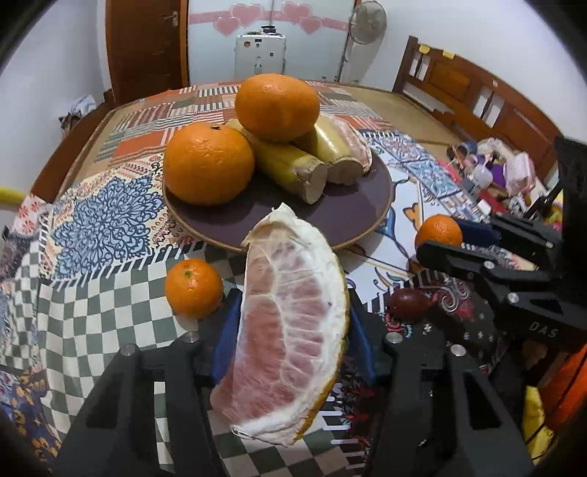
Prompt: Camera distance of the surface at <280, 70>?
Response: Around 1326 mm.

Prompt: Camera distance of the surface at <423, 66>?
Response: Around 995 mm.

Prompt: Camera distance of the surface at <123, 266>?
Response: Around 129 mm.

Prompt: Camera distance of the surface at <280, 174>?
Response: Around 154 mm.

